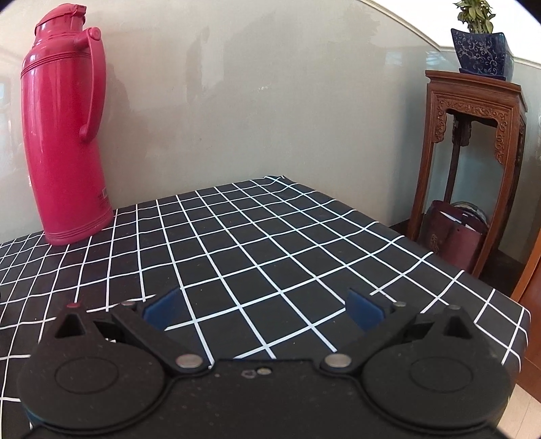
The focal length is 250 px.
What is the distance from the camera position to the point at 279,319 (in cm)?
18.7

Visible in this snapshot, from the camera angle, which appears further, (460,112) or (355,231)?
(460,112)

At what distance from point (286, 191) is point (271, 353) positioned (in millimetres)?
328

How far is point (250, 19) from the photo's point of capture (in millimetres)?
386

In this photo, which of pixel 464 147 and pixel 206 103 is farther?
pixel 464 147

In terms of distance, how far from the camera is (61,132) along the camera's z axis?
0.24 m

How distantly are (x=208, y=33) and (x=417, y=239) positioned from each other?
849mm

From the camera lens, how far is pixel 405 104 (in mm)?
687

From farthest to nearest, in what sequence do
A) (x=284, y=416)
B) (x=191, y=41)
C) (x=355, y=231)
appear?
(x=191, y=41) > (x=355, y=231) > (x=284, y=416)

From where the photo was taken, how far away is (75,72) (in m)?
0.22

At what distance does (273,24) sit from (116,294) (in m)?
0.57

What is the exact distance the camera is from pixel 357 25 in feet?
1.62

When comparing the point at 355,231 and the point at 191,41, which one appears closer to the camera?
the point at 355,231

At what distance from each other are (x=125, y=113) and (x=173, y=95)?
0.306 feet

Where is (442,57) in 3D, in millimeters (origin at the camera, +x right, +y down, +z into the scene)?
(791, -768, 710)

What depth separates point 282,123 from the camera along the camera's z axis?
20.51 inches

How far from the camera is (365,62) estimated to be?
0.55 metres

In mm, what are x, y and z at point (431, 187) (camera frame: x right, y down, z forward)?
(707, -182, 896)

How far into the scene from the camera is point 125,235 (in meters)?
0.31

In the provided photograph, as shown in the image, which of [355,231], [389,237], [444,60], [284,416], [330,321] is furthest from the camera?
[444,60]

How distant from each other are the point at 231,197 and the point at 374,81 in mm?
557

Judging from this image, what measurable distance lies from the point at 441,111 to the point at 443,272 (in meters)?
0.60

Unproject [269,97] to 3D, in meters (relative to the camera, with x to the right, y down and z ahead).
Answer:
(0.009, -0.281, 0.483)
